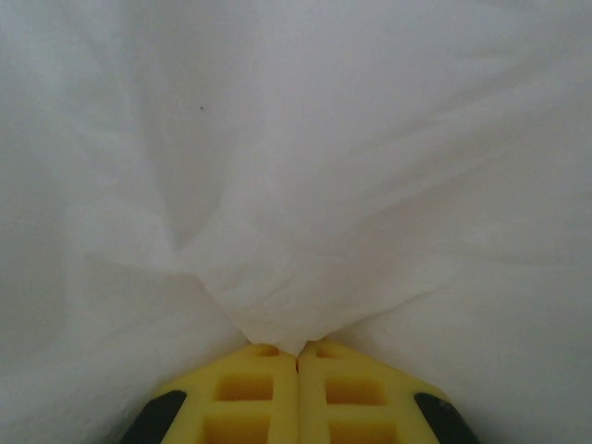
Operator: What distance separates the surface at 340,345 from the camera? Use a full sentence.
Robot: Looking through the camera, the surface at 340,345 is about 8.2 cm away.
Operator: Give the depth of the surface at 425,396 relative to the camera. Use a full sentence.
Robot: Relative to the camera, the surface at 425,396 sits at a depth of 6.2 cm.
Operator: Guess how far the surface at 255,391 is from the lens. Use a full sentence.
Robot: In camera coordinates, the surface at 255,391 has a depth of 7.1 cm.
